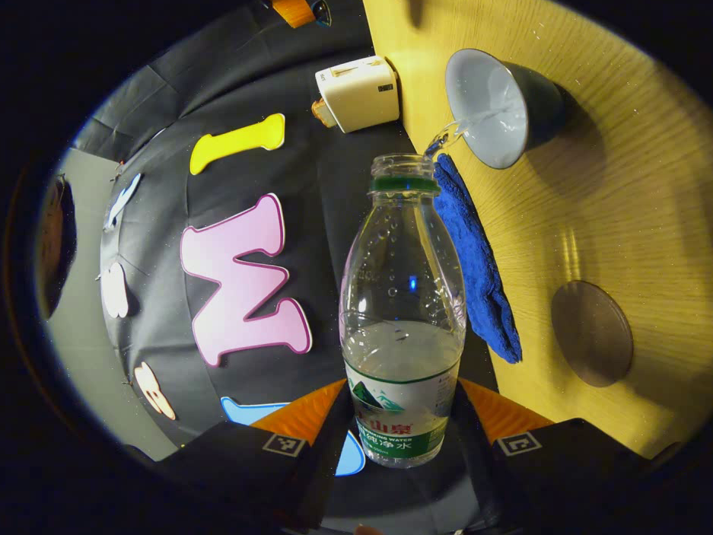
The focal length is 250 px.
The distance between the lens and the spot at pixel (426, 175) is 9.6 cm.
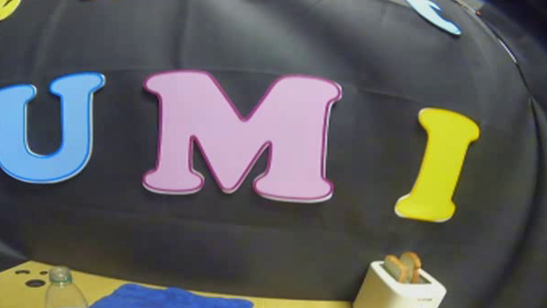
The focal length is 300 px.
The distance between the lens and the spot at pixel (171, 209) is 56.7 cm.
